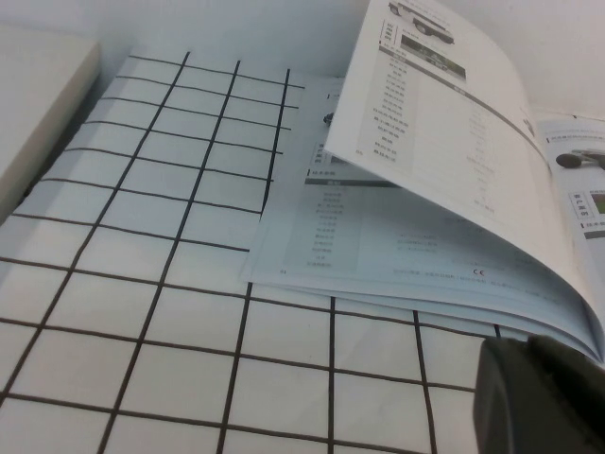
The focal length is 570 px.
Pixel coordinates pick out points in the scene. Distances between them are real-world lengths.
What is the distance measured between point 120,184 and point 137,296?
9.8cm

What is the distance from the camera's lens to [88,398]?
258 mm

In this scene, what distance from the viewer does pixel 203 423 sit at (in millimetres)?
258

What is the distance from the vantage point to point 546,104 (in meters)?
0.56

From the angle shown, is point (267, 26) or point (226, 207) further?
point (267, 26)

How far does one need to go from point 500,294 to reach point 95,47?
15.82 inches

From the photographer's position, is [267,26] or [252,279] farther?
[267,26]

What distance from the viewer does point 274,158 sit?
42.3 centimetres

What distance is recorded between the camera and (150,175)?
1.265 feet

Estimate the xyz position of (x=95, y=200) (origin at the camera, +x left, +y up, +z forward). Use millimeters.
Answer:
(126, 21, 357)

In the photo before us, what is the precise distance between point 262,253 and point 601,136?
35.9cm

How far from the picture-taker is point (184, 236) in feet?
1.13

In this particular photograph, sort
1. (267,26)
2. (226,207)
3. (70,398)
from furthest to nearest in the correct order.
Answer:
1. (267,26)
2. (226,207)
3. (70,398)

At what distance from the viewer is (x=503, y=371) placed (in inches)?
3.78

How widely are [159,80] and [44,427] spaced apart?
320mm

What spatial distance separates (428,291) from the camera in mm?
327

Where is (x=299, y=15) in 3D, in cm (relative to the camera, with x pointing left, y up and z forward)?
(0.0, 19.5, 51.1)
